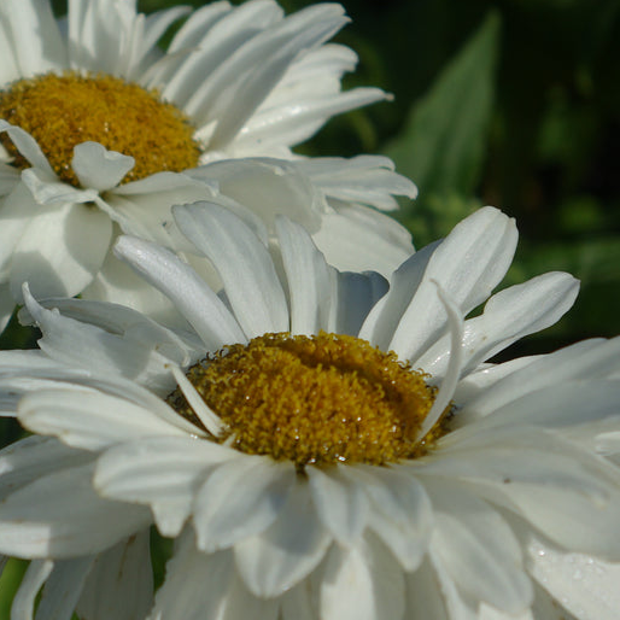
> From the camera, how far is the yellow pollen disc at pixel (315, 399) in centimeters?
22.1 centimetres
> distance the white daisy flower at pixel (334, 491) and the yellow pollen disc at pixel (315, 399)
Give it in centimeters.
1.7 centimetres
> Give me the range from the camera to the white daisy flower at pixel (334, 491). Give it in centimeters.
20.7 centimetres
